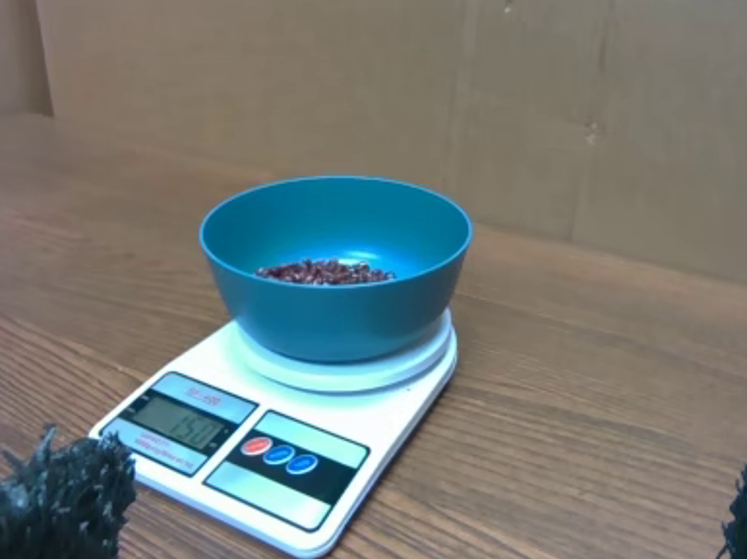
[request] What's the bowl @ (382,223)'s width?
[reply] The breadth of the bowl @ (382,223) is about 0.137 m.
[request] distance camera the bowl @ (382,223)
[reply] As far as I can tell, the bowl @ (382,223) is 0.471 m from the camera.
[request] What's the range from the camera to the scale @ (262,436)?
[reply] As far as I can tell, the scale @ (262,436) is 0.337 m from the camera.
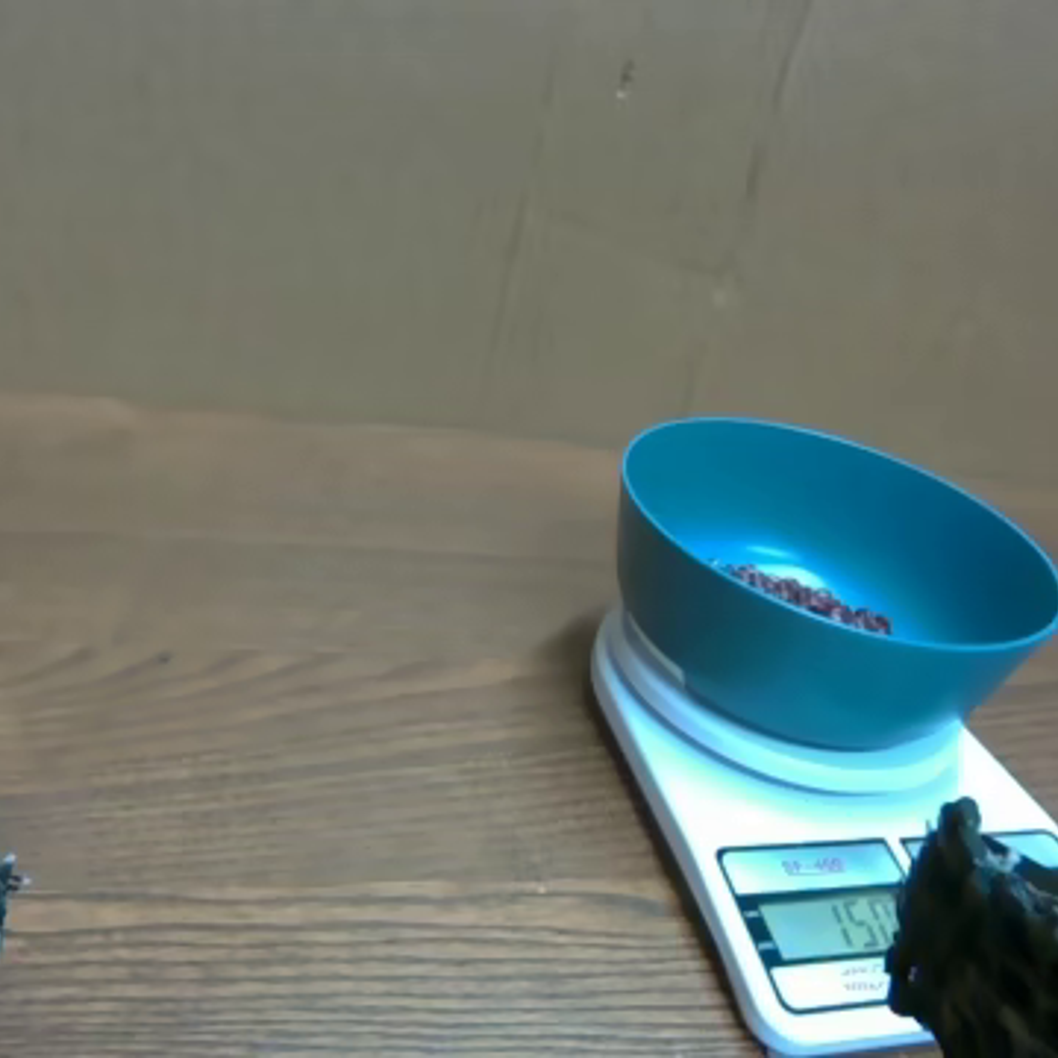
[request] distance camera the scale @ (794,821)
[reply] As far as I can tell, the scale @ (794,821) is 0.331 m from the camera.
[request] What's the range from the camera to the bowl @ (753,495)?
[reply] As far as I can tell, the bowl @ (753,495) is 0.442 m from the camera.
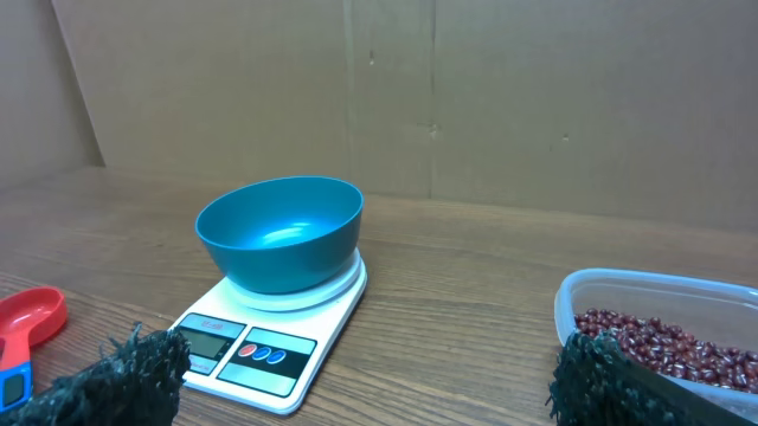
[request] distance camera the scale @ (262,336)
[reply] As far as I can tell, the scale @ (262,336) is 0.339 m from the camera.
[request] What's the range from the camera to the bowl @ (277,230)?
[reply] As far as I can tell, the bowl @ (277,230) is 0.462 m from the camera.
